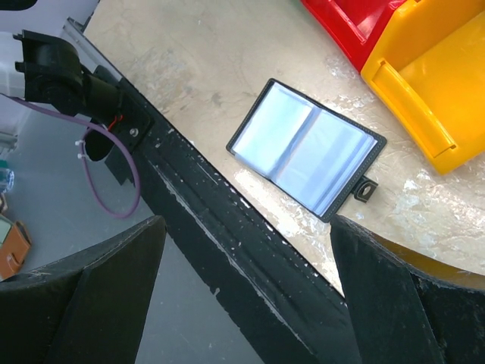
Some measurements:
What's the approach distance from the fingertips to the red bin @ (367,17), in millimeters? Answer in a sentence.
Looking down the gripper's axis, the fingertips are behind the red bin @ (367,17) by 253 millimeters.
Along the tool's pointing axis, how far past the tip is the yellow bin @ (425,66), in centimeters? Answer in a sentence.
In the gripper's forward direction, the gap from the tips to the yellow bin @ (425,66) measures 18.1 centimeters.
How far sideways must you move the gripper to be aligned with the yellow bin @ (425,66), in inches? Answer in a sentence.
The side offset from the fingertips to the yellow bin @ (425,66) works out to 6.5 inches right.
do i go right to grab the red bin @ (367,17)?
yep
